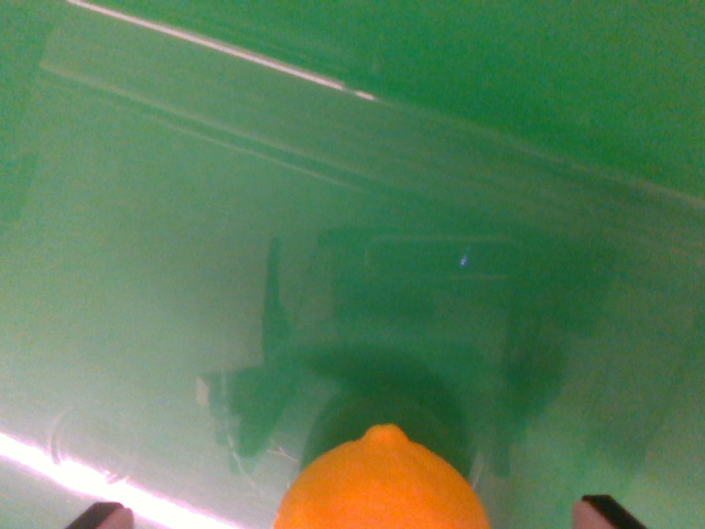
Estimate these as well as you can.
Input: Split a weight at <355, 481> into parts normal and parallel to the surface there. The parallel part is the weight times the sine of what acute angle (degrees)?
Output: 57
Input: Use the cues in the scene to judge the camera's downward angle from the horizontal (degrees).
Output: 88
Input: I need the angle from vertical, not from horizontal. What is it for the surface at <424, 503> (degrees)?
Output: 38
